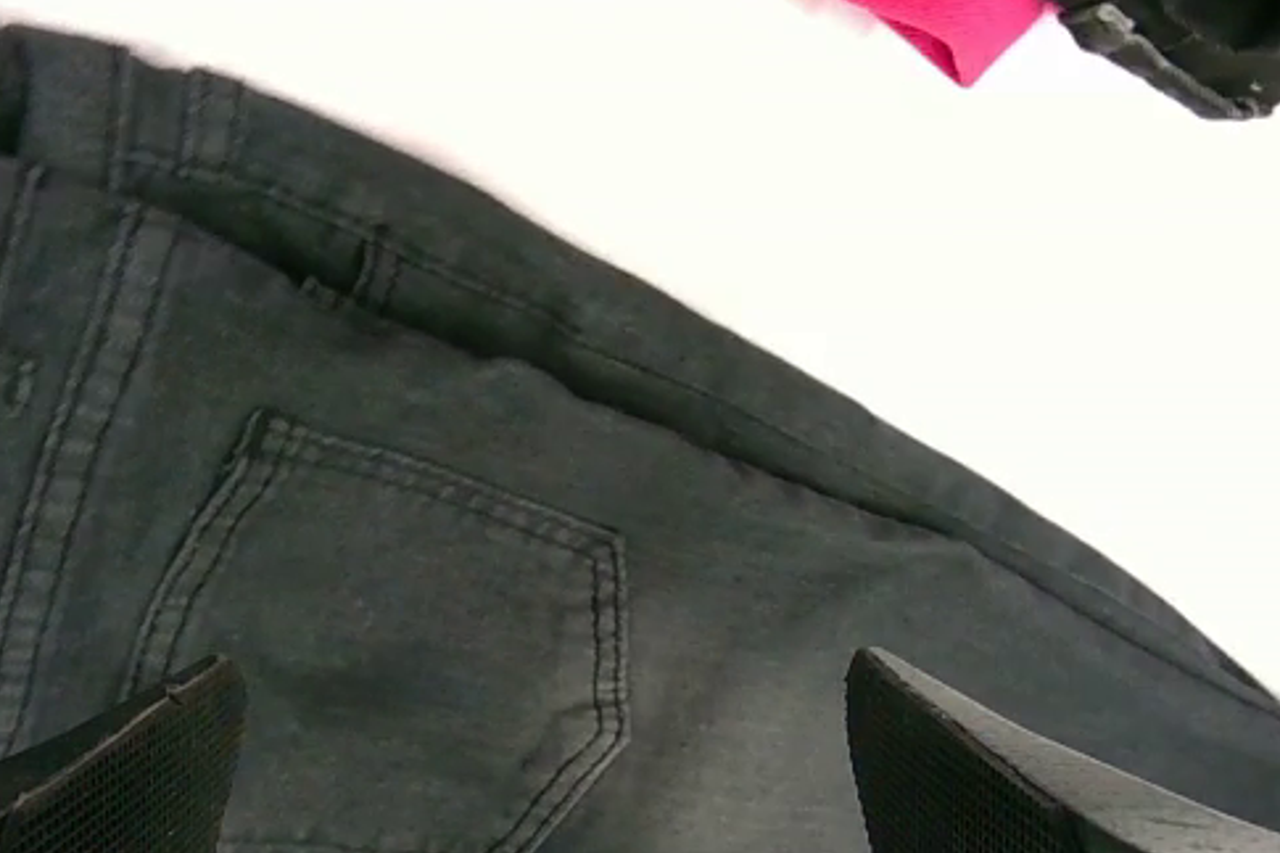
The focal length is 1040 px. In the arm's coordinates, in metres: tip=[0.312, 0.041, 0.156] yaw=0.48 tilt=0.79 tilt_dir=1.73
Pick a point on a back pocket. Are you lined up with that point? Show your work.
Back pocket: at (402, 661)
Where the gripper would land if lowered straight down: (392, 556)
Error right in the image ≈ 0.003 m
Error up in the image ≈ -0.030 m
Image right, in the arm's axes = (cos(yaw), sin(yaw)) = (cos(0.48), sin(0.48)) = (0.887, 0.462)
Image up, in the arm's axes = (-sin(yaw), cos(yaw)) = (-0.462, 0.887)
Move = error right × image right + error up × image up = 0.003 × (0.887, 0.462) + (-0.030) × (-0.462, 0.887) = (0.017, -0.025) m
Goal = tip + move = (0.312, 0.041) + (0.017, -0.025) = (0.329, 0.016) m
Distance to move = √(0.017² + (-0.025)²) = 0.030 m
Lined up (within 0.02 m)? 0.030 ≥ 0.02, so no
